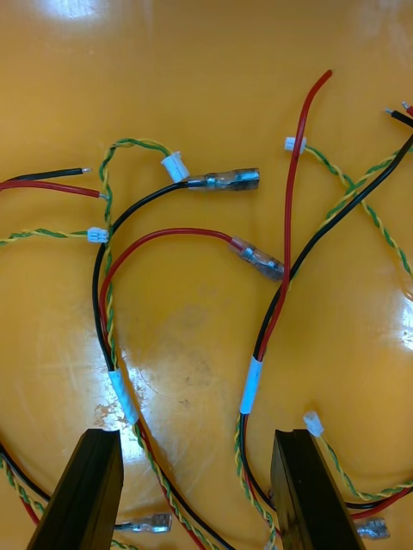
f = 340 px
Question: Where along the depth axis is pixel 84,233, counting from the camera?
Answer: 10.6 centimetres.

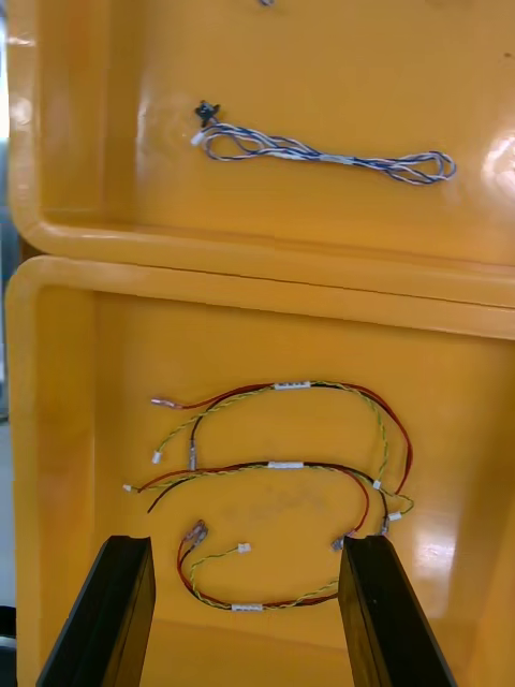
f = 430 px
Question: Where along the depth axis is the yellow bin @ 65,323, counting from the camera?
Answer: 24.9 centimetres.

